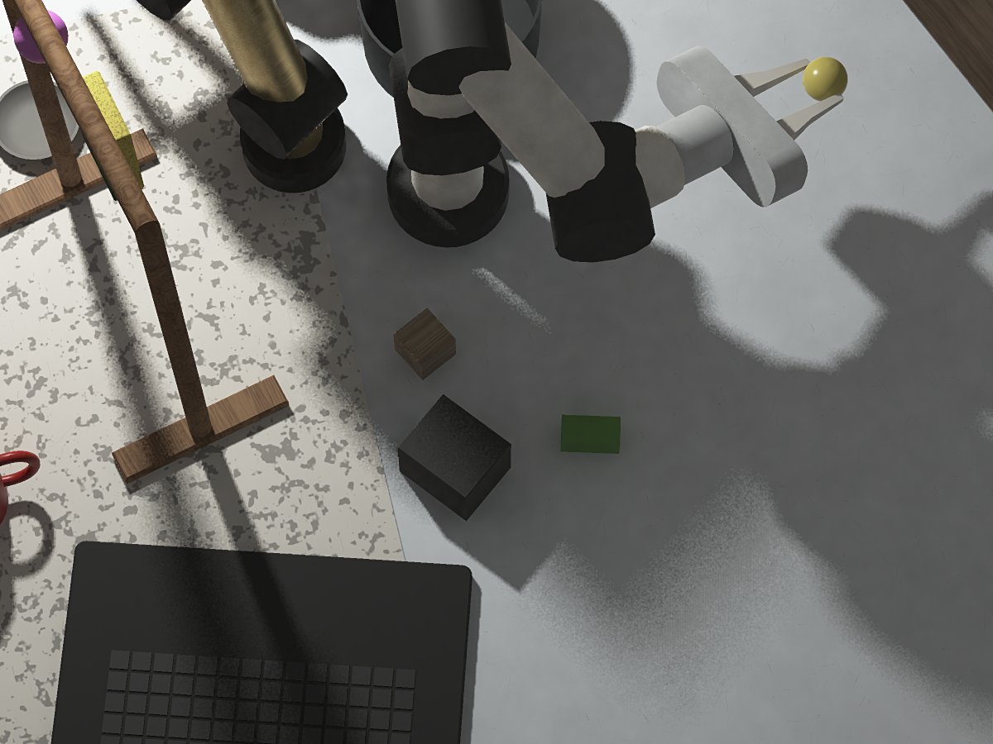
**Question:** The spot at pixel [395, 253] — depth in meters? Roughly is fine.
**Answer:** 2.8 metres.

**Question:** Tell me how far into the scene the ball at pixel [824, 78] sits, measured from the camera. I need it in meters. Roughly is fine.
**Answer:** 2.7 metres.

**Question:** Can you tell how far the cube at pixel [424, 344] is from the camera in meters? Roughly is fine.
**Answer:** 2.7 metres.

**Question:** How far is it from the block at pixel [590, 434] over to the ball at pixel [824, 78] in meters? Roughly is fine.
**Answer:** 0.4 metres.

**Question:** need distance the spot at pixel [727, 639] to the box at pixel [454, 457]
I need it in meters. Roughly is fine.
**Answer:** 0.3 metres.

